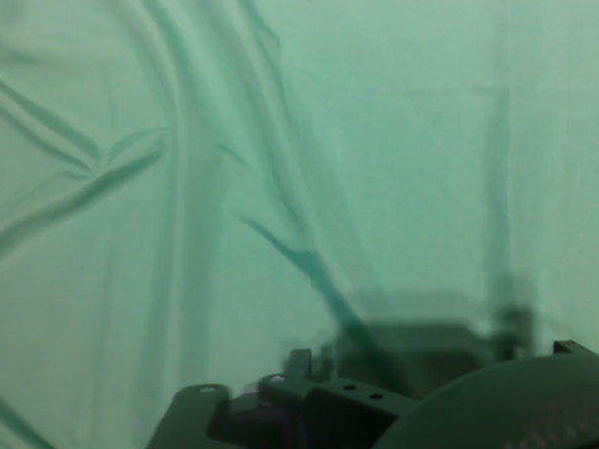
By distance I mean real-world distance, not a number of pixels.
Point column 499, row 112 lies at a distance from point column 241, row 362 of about 0.270 metres.
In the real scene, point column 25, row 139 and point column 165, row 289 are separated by 0.154 metres, point to point.
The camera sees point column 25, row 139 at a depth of 0.438 metres.
